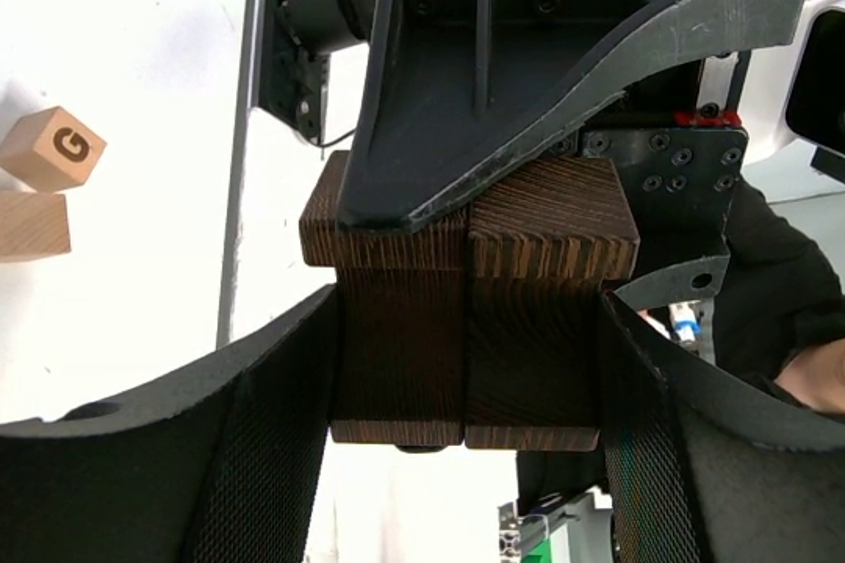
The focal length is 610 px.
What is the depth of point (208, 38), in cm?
44.3
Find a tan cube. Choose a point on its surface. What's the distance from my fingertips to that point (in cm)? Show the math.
Where the fingertips would meet: pixel (466, 297), depth ≈ 14.9 cm
Tan cube: pixel (49, 149), depth ≈ 29.2 cm
Ahead = object depth - fingertip depth = 29.2 - 14.9 = 14.3 cm
Right of the fingertips ≈ -20.7 cm
Down from the fingertips ≈ -5.4 cm
Distance = √(ahead² + right² + down²) = √(14.3² + (-20.7)² + (-5.4)²) = 25.7 cm
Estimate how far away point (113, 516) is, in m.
0.06
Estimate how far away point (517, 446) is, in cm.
13.4
